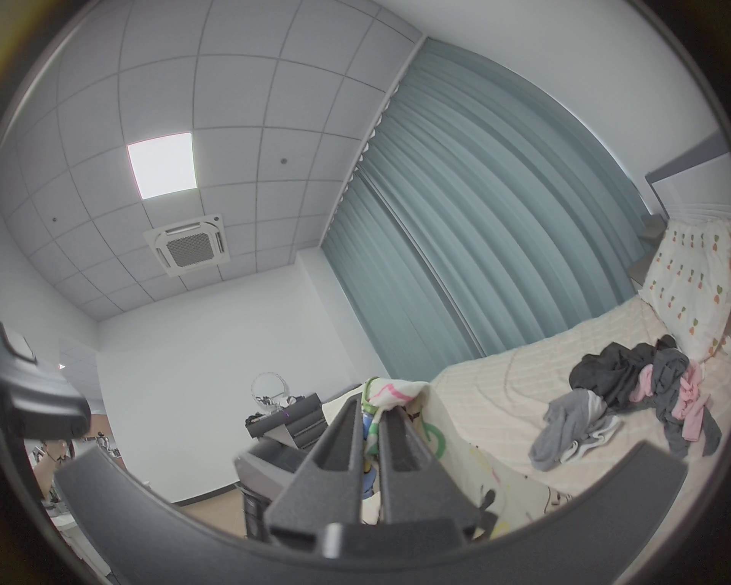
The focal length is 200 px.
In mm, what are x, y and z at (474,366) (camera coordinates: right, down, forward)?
(857, 576, 1362)

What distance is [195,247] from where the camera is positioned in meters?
1.971

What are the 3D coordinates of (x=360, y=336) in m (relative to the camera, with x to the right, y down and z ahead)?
(-0.069, 0.684, 3.035)

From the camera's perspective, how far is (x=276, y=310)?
309.3 cm

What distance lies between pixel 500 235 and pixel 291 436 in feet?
10.157

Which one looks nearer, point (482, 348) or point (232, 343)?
point (482, 348)

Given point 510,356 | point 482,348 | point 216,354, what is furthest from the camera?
point 216,354

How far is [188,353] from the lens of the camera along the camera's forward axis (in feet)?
7.239

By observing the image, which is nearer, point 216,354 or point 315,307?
point 216,354

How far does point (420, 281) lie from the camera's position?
200.7 cm

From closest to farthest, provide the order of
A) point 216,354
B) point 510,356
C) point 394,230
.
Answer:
point 510,356 → point 394,230 → point 216,354

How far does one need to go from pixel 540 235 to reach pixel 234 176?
2694 millimetres

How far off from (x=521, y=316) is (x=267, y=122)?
2.692 m

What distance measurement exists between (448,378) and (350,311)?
198.1 centimetres

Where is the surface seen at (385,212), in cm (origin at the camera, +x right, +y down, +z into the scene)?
(23.4, -89.9, 212.2)

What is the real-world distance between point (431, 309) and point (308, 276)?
6.791 feet

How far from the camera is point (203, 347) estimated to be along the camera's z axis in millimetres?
2345

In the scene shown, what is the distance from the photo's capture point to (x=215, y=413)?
6.630ft

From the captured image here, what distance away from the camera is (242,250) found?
257.7 centimetres

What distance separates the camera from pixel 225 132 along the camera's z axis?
115.6 centimetres

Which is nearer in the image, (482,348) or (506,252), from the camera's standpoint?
(506,252)

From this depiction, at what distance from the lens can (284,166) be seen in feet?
5.923

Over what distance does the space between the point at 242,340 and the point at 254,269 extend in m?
1.220
